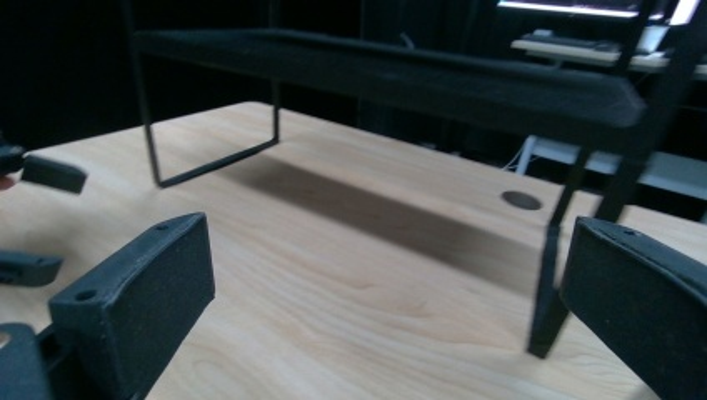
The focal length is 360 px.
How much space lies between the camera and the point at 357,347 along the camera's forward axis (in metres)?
0.265

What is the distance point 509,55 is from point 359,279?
1684 mm

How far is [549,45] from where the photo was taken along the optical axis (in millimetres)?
1247

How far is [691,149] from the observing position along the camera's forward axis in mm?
1402

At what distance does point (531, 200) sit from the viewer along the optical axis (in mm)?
481

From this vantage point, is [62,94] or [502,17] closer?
[62,94]

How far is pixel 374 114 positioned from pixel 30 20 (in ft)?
4.277

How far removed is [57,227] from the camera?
1.179 feet

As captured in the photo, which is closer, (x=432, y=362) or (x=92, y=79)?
(x=432, y=362)

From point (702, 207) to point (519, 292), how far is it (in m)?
1.705

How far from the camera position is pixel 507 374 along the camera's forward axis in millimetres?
254

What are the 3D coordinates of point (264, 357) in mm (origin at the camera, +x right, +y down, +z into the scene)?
(-62, 110, 252)

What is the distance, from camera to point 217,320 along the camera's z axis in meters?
0.276

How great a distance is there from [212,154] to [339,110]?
119.4 centimetres

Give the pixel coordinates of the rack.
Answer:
(392, 70)

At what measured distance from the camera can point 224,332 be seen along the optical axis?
0.876ft

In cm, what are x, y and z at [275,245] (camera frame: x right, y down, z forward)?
(-7.6, 4.6, 36.0)

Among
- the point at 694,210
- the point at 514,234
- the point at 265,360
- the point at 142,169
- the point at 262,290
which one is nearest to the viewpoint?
the point at 265,360
